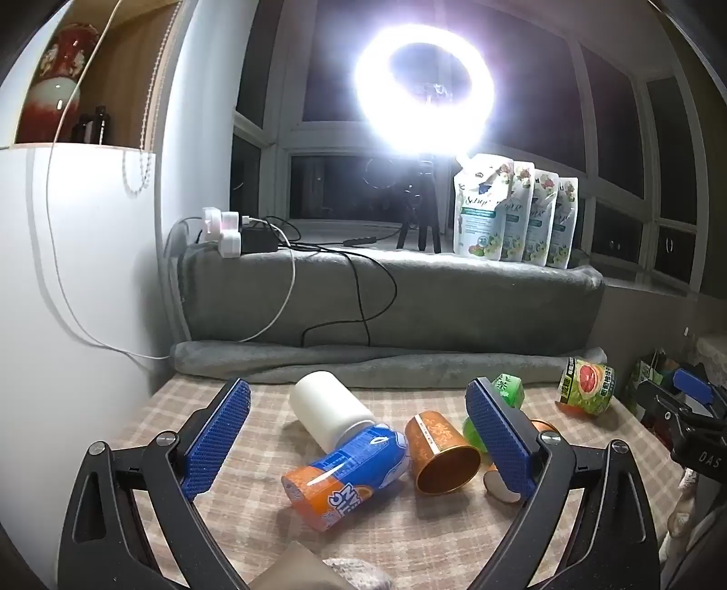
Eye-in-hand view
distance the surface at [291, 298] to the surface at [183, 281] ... 7.9 in
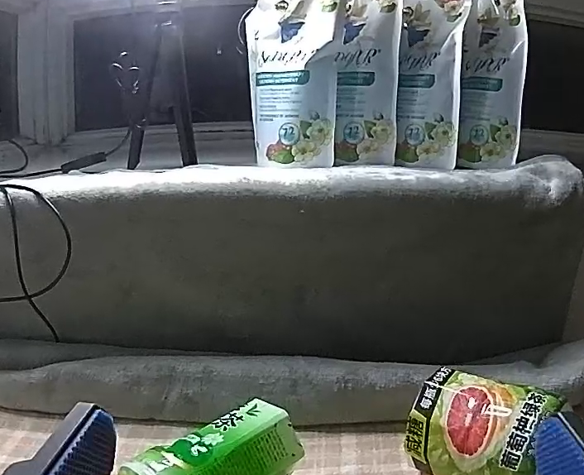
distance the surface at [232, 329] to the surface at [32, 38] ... 39.8 in
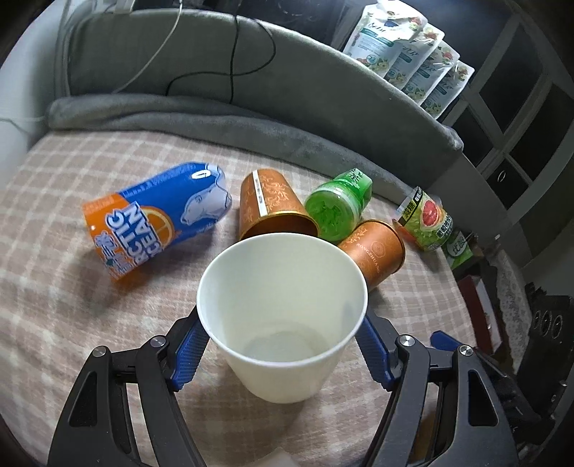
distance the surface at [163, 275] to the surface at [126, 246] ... 2.0 in
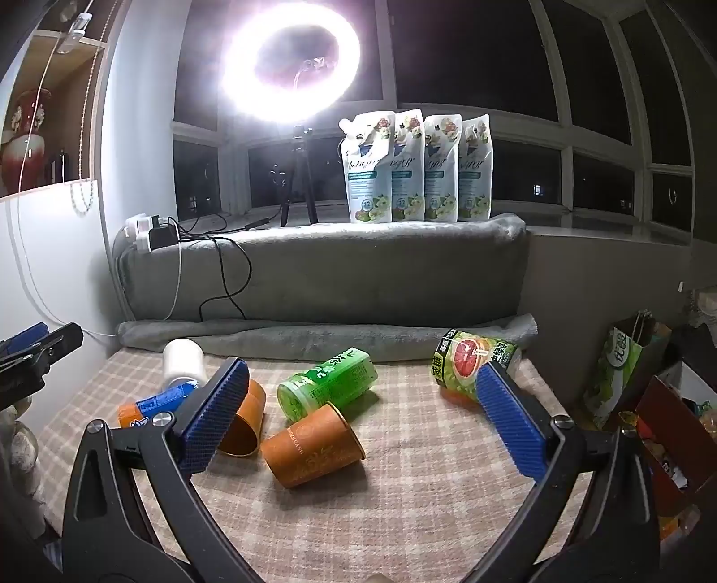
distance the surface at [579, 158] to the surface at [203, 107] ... 70.3 in
